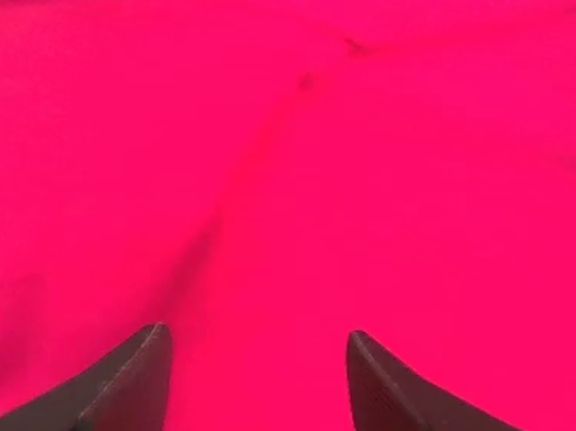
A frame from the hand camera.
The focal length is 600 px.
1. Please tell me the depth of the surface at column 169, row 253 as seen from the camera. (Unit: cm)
The camera is 23.8 centimetres from the surface at column 169, row 253.
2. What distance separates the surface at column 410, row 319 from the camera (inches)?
10.1 inches.
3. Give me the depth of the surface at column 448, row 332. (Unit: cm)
Looks like 25.9 centimetres.
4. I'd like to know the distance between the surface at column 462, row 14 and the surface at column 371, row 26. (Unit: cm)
approx 3.8 centimetres
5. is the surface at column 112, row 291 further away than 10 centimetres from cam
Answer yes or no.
Yes
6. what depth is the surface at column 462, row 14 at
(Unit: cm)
Roughly 25.1 centimetres from the viewpoint.
